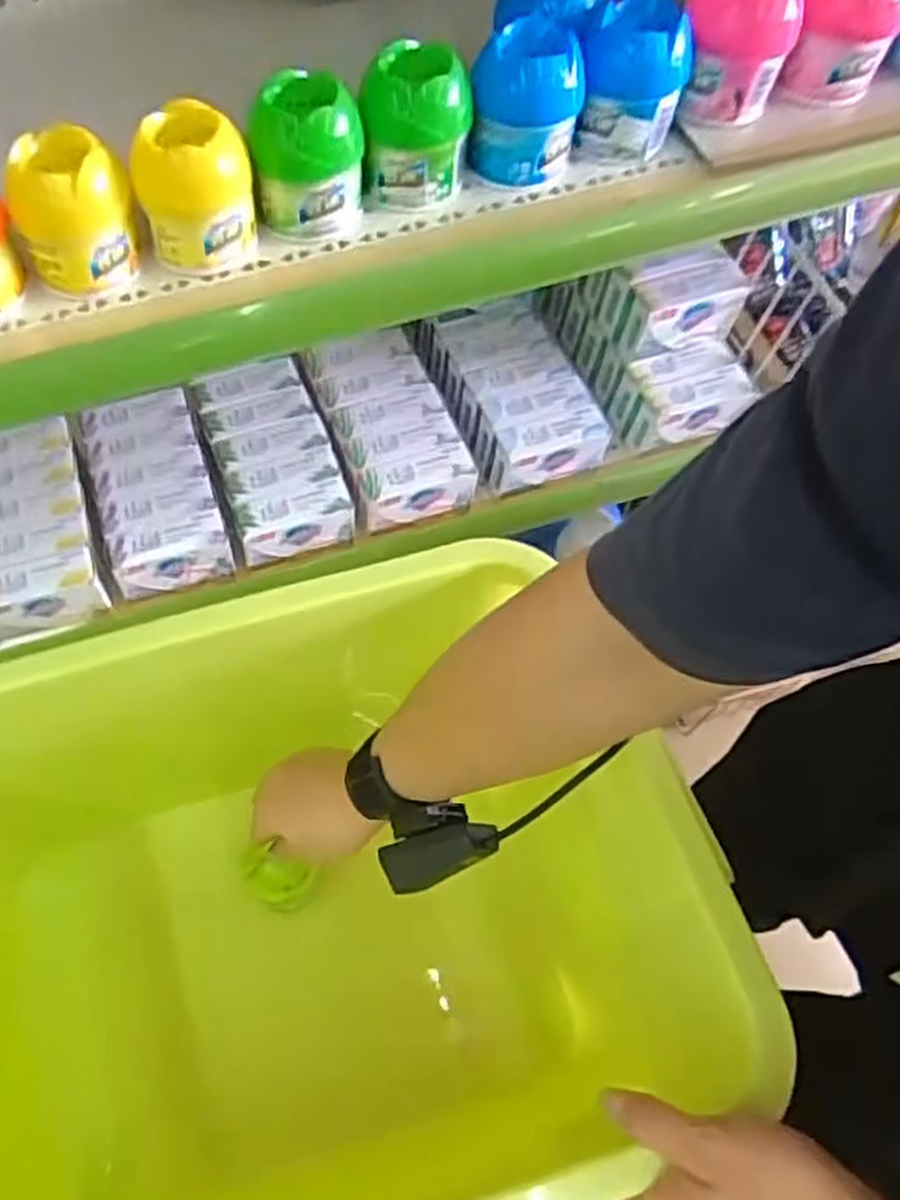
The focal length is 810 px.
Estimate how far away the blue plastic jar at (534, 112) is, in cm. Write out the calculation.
Opposite edges: (533, 13), (527, 189)
Actual span ≈ 10.7 cm
Span in the image = √((533 − 527)² + (189 − 13)²) = 176 px
Distance from the camera = focal length × actual span / span in the image = 810 × 10.7 / 176 = 49.2 cm
